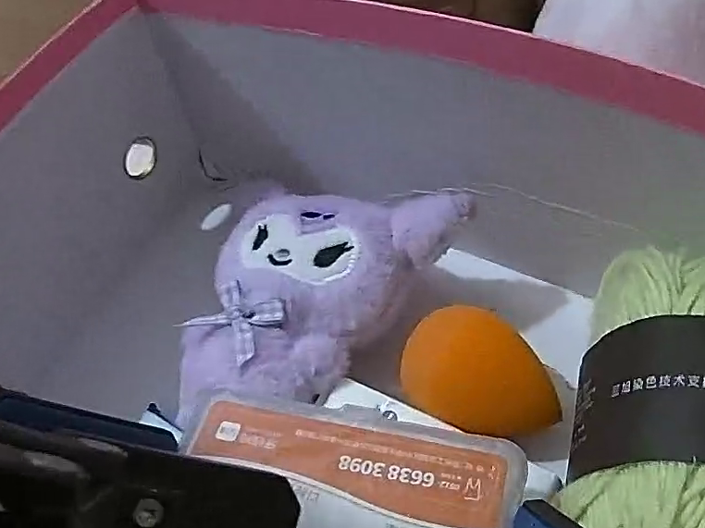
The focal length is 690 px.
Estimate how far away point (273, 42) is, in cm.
21.8
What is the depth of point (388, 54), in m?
0.198
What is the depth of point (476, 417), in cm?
20.8
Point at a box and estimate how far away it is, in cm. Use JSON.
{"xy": [49, 249], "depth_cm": 25.1}
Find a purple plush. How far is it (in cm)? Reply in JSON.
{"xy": [312, 274], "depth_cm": 22.6}
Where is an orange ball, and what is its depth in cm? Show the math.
Pixel: (471, 370)
Edges: (409, 337), (561, 413)
Span in pixels = √((561 - 409)² + (413 - 337)²) = 170 px
Real span ≈ 5.4 cm
Depth = focal length · real span / span in pixels = 690 · 5.4 / 170 = 21.9 cm
